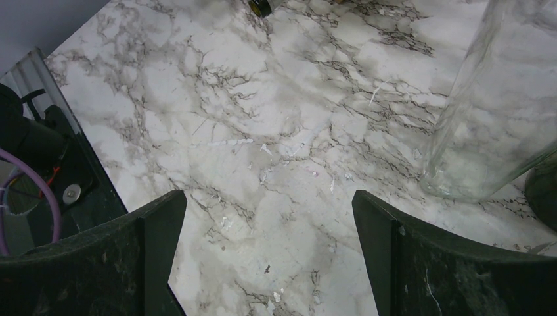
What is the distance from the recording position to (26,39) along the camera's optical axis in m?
0.541

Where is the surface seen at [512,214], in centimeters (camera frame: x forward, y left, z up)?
(23.5, -19.4, -4.6)

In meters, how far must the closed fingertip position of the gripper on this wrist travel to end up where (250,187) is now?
0.168

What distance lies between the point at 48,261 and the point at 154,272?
0.179 ft

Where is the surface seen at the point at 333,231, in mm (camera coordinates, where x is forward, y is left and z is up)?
(272, -51, -68)

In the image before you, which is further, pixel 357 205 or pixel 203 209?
pixel 203 209

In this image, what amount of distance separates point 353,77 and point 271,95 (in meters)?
0.099

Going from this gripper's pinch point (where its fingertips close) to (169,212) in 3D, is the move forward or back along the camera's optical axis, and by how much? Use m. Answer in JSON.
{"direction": "back", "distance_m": 0.023}

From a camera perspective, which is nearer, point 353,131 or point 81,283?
point 81,283

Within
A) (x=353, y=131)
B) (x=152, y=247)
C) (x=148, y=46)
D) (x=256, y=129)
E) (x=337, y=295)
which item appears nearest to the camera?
(x=152, y=247)

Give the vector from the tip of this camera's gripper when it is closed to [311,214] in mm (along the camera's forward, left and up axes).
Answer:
(135, -37, -35)

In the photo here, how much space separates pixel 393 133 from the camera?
0.950ft

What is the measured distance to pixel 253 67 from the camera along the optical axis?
377 mm

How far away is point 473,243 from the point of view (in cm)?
7.7

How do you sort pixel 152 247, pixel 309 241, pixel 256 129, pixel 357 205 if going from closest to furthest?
1. pixel 152 247
2. pixel 357 205
3. pixel 309 241
4. pixel 256 129

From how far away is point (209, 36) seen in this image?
16.69 inches

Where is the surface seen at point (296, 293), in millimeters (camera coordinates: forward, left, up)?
(261, -15, -123)

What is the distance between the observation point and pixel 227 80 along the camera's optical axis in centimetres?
38.2

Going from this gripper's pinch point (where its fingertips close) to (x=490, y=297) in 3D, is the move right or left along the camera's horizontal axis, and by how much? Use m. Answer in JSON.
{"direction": "right", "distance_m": 0.047}

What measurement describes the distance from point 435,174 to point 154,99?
369 millimetres

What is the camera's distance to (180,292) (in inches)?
11.57

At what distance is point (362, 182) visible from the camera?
281 mm

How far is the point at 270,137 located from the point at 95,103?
30.9 cm

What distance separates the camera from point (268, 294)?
10.56 inches

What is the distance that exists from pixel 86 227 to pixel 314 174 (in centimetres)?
29.7

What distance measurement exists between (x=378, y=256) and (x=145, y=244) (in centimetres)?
8.9

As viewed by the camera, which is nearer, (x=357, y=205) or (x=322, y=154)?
(x=357, y=205)
